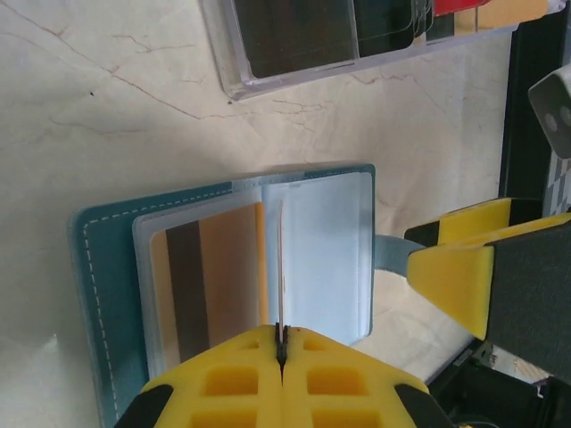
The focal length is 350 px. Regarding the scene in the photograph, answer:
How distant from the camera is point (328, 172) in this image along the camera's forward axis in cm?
17.1

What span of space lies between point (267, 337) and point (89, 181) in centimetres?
6.7

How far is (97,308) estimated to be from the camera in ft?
0.324

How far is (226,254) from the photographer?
0.395ft

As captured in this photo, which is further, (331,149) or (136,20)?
(331,149)

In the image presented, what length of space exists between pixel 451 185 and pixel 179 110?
0.819 feet

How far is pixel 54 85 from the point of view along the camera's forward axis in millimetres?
91

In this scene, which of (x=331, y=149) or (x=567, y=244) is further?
(x=331, y=149)

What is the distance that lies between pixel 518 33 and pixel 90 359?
444 millimetres

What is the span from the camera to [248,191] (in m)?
0.132

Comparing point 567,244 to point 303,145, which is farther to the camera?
point 303,145

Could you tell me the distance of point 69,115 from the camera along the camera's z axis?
0.309 feet

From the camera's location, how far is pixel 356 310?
196 millimetres

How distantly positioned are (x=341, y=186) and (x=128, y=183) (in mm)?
99

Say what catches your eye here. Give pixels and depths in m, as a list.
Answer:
- gold card (214,276): 0.117 m
- open card holder (326,241): 0.169 m

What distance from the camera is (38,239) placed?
9.3cm

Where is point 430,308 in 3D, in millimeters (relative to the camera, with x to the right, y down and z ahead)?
(128, 79, 296)

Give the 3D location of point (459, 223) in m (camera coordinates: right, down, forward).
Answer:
(0.107, 0.005, 0.208)
